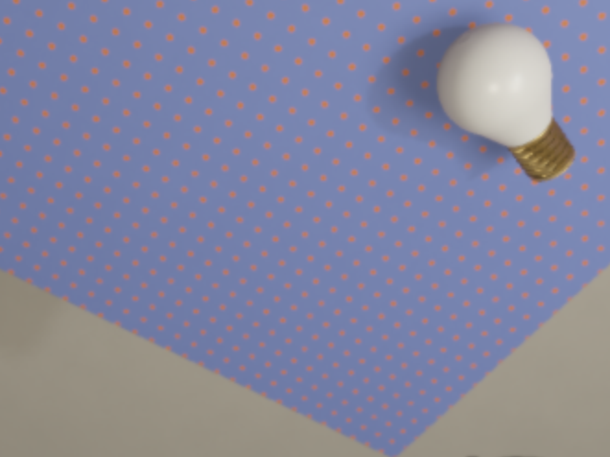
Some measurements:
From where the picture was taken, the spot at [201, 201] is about 472 mm away.
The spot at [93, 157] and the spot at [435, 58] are 187 mm apart.
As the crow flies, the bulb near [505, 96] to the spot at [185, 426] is 1282 mm.
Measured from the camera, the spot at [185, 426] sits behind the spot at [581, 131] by 1100 mm.
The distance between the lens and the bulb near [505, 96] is 383 mm.
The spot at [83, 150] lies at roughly 453 mm from the camera.
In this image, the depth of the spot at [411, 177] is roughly 464 mm.
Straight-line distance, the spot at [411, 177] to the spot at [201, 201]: 116 mm.
